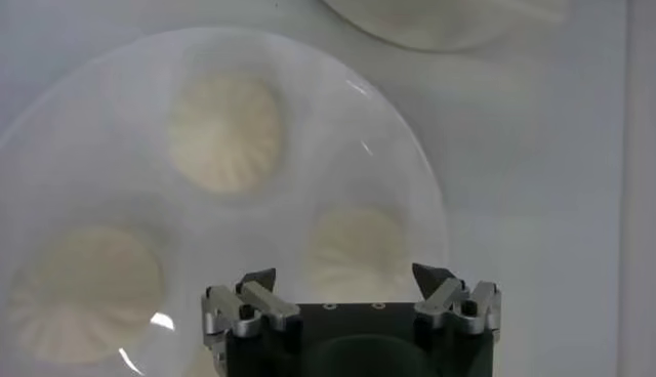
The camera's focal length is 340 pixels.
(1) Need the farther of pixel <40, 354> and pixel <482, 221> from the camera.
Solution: Pixel <482, 221>
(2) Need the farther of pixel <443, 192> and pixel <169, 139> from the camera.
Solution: Pixel <443, 192>
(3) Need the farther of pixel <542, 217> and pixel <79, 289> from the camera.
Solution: Pixel <542, 217>
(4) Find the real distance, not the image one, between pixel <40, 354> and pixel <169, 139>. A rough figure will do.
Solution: Roughly 6 inches
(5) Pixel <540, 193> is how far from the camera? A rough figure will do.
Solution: Roughly 13 inches
